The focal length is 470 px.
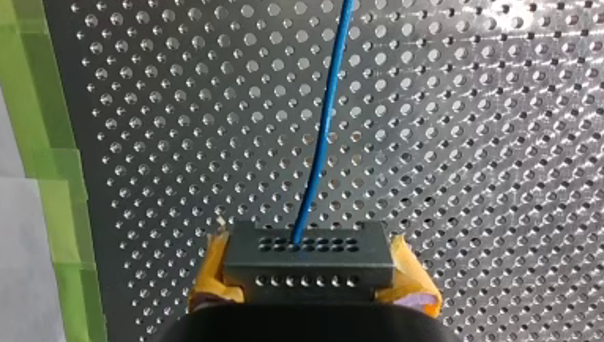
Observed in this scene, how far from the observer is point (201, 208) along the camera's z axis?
41.2 cm

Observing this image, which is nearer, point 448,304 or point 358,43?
point 358,43

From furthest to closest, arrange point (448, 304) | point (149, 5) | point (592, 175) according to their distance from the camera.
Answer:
point (448, 304) → point (592, 175) → point (149, 5)

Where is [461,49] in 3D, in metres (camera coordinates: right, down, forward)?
(0.121, -0.092, 0.365)

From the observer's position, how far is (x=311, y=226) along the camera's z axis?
1.354ft

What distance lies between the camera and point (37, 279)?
0.442 metres

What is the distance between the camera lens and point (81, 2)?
362 mm

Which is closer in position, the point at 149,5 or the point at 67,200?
the point at 149,5

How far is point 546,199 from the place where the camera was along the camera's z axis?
40.0cm

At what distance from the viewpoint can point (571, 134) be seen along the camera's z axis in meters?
0.382

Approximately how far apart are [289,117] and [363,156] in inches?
2.73

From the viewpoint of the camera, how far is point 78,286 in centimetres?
44.0

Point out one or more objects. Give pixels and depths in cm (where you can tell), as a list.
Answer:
- connector (309, 254)
- bench (518, 141): 38.5 cm

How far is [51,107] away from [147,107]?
3.09 inches

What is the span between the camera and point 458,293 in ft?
1.412

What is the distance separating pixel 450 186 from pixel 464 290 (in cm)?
10.3

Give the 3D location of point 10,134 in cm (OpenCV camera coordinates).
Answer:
(-24.2, -3.0, 39.7)

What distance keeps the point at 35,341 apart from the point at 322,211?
316 millimetres
